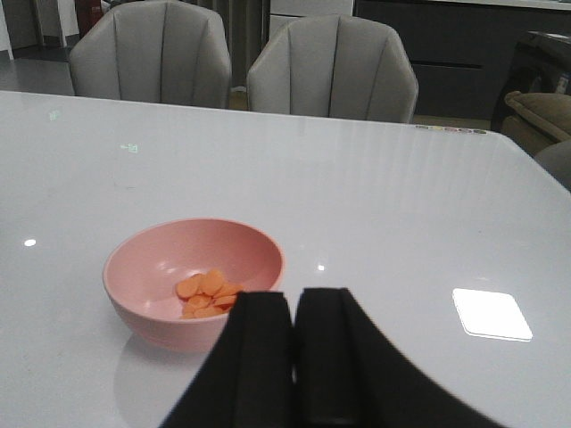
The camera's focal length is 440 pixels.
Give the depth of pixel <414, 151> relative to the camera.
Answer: 0.751 metres.
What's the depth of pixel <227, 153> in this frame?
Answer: 0.692 metres.
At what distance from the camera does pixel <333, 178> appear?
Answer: 0.628 metres.
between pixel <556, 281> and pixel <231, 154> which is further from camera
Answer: Pixel <231, 154>.
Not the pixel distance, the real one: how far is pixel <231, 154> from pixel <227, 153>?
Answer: 0.008 metres.
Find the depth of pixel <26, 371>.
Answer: 0.304 metres.
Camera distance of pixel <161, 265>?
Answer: 0.379 metres.
